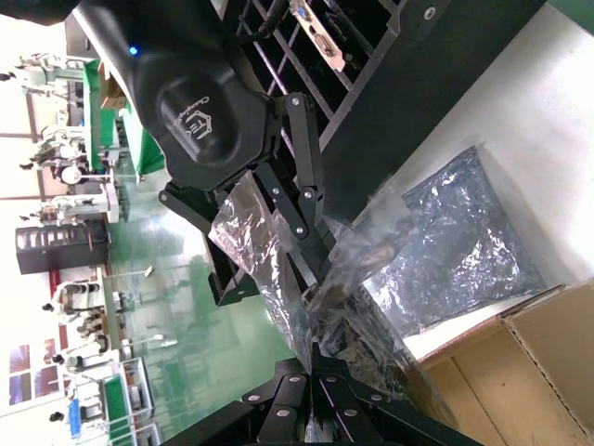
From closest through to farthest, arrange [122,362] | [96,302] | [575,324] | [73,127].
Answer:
[575,324]
[96,302]
[73,127]
[122,362]

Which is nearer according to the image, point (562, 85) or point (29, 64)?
point (562, 85)

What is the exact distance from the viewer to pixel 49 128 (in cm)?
510.2

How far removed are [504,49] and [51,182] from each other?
728.5 cm

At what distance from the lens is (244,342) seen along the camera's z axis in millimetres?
2965

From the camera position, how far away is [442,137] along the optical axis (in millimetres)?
418

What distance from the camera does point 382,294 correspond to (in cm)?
49.5

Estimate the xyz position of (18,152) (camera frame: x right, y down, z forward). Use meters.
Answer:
(-4.494, -1.110, 5.853)

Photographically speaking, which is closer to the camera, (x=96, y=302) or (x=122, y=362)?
(x=96, y=302)

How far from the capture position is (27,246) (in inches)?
237.92

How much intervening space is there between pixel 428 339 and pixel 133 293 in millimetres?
6327

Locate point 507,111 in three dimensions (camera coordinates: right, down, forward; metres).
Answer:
(0.211, -0.108, 0.358)

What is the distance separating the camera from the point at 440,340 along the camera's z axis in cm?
44.0

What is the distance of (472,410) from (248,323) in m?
2.592

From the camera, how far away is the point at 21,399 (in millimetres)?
5607

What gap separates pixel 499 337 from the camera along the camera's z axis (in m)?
0.388

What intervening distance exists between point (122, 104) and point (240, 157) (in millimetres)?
2223
